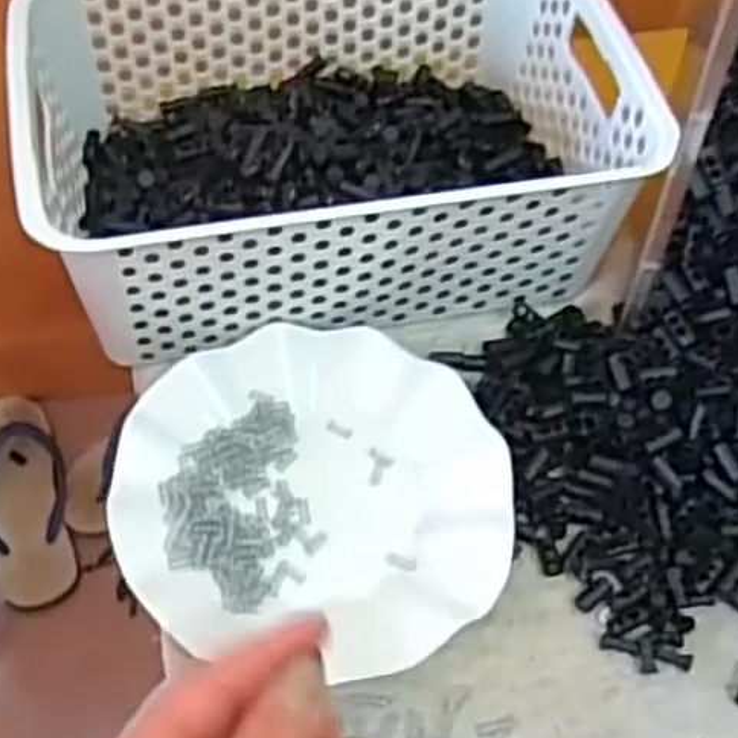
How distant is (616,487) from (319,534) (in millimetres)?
144

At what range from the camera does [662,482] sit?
491mm

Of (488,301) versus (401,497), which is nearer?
(401,497)

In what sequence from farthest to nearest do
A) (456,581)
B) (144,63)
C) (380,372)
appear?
(144,63) > (380,372) > (456,581)

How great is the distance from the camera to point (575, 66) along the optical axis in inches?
22.78

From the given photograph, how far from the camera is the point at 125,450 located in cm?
48.4

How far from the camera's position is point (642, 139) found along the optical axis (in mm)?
514

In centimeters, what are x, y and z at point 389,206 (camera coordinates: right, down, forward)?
(0.9, -7.4, 47.1)

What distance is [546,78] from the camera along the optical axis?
0.610 metres

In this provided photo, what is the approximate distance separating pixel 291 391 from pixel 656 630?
20.9 centimetres

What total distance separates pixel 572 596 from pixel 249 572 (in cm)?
15.0

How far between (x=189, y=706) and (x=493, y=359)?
0.861 feet

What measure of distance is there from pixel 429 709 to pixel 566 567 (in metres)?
0.095

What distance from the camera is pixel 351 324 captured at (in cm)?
53.8

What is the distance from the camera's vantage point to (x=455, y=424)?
1.662 ft

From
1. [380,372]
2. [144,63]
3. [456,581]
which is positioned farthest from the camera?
[144,63]

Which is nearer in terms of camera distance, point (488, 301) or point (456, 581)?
point (456, 581)

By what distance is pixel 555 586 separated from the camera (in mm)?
479

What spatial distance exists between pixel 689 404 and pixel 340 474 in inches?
6.72

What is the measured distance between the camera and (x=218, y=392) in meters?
0.514

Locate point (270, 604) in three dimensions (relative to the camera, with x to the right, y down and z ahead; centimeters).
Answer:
(-4.5, 10.7, 45.7)

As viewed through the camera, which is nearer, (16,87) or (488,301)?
(16,87)

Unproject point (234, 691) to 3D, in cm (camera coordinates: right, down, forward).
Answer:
(-4.6, 11.0, 34.3)
